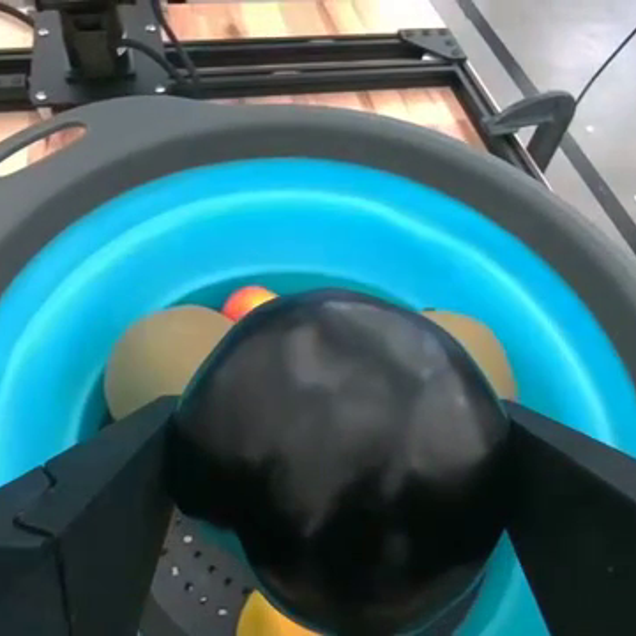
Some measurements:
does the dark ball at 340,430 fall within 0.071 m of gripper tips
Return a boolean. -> True
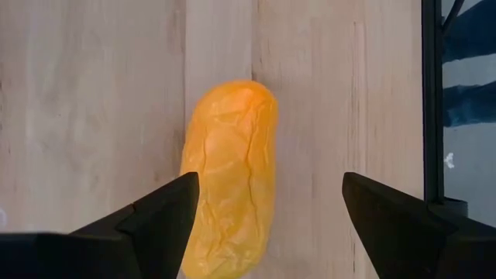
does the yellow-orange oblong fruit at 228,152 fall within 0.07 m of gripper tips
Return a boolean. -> True
